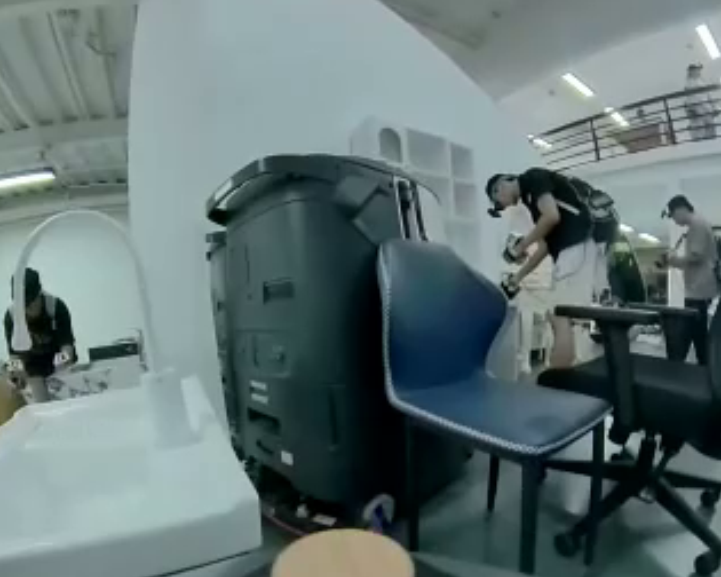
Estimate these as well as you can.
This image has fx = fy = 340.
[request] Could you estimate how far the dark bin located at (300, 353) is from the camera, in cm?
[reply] 79.9
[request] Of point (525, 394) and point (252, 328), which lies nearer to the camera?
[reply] point (525, 394)
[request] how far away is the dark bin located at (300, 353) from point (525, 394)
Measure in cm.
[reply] 53.5
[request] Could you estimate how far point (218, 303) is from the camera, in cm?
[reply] 113.1
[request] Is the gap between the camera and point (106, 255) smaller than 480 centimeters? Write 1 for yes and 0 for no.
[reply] 1
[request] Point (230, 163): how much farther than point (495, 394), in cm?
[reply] 112.0
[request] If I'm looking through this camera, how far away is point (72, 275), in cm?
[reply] 323.6
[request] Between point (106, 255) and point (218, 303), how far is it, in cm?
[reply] 336.0
